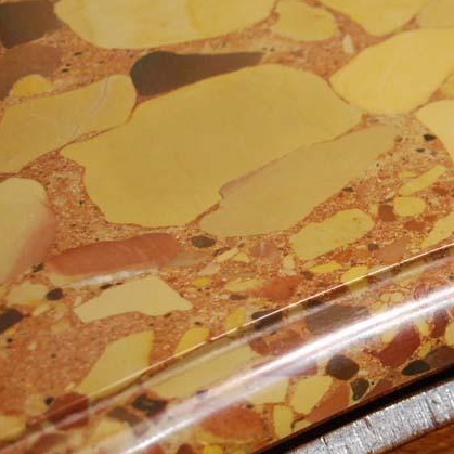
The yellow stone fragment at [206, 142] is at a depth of 55 centimeters.
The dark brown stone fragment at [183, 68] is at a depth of 59 centimeters.
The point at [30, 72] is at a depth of 59 centimeters.
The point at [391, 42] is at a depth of 60 centimeters.
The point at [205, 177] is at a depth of 54 centimeters.
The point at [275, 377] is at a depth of 48 centimeters.
